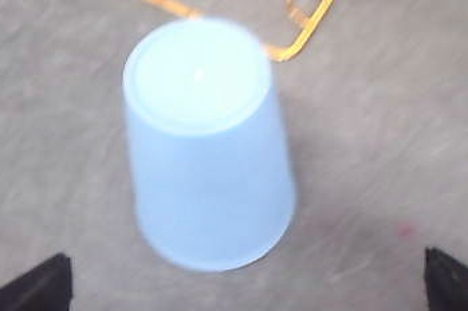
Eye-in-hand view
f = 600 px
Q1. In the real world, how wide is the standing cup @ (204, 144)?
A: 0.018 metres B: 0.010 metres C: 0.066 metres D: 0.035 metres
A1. C

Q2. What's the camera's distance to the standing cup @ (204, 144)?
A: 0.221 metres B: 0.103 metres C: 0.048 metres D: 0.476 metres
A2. A

